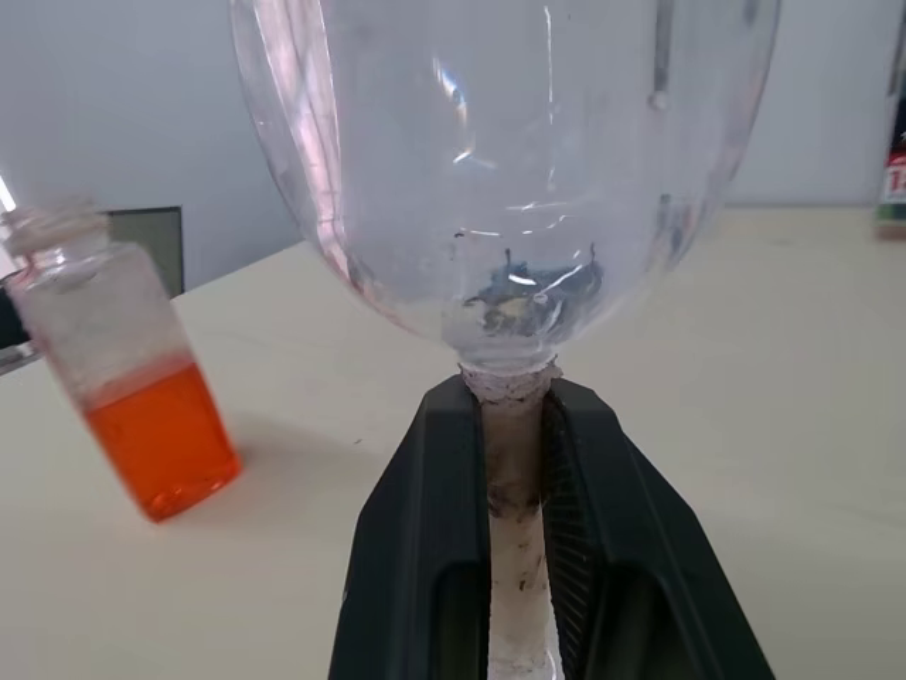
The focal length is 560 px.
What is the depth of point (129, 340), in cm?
27.6
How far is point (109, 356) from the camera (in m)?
0.27
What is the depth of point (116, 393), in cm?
27.3
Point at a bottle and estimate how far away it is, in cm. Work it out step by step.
Pixel: (89, 298)
Edge pixels: (47, 210), (193, 503)
Span in the image = √((193 - 47)² + (503 - 210)²) = 327 px
Physical span ≈ 16.3 cm
Depth = focal length × physical span / span in the image = 560 × 16.3 / 327 = 27.9 cm
